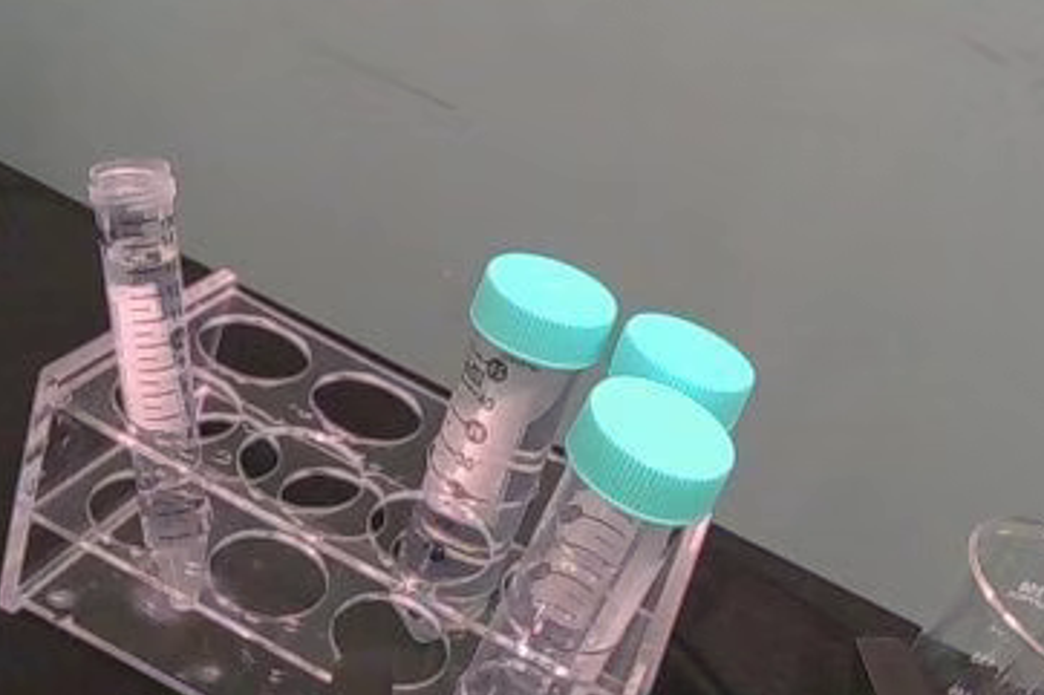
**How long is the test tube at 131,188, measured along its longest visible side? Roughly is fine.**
It's about 0.11 m long.

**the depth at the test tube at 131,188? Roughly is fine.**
Its depth is about 0.25 m.

